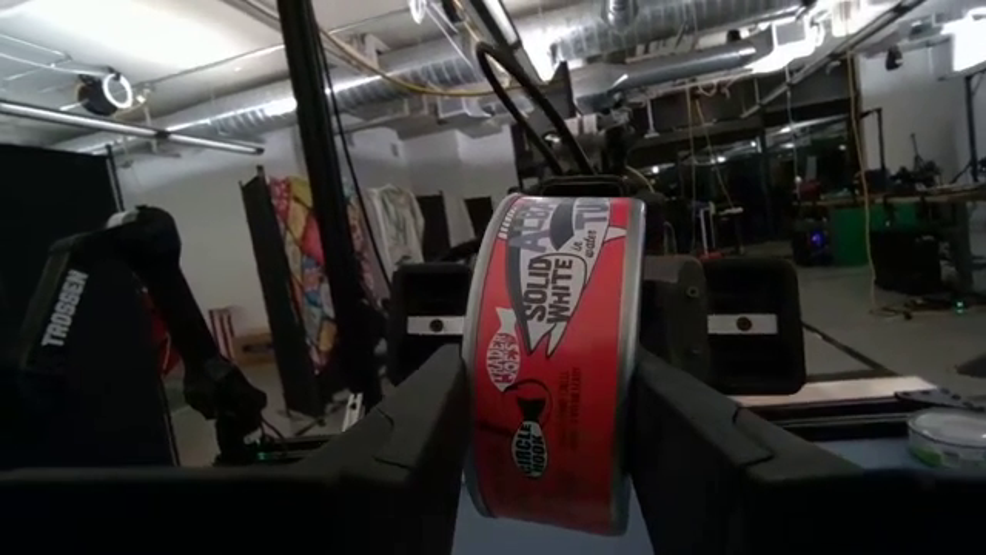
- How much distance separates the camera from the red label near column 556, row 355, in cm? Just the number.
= 9.2
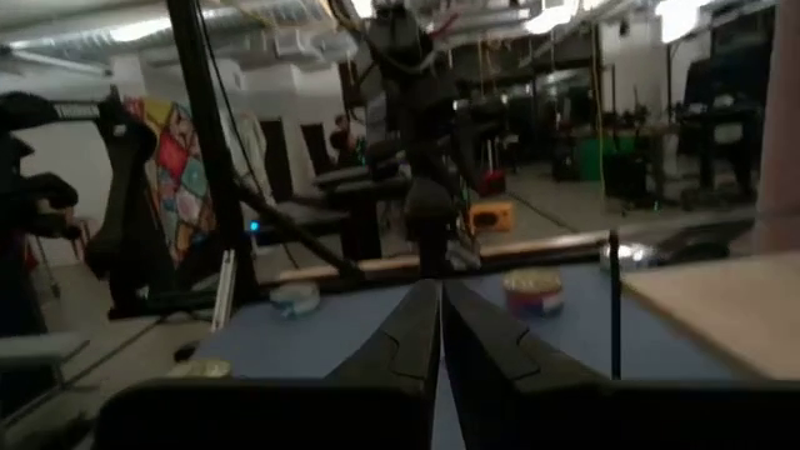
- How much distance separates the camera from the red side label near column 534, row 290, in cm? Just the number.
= 55.4
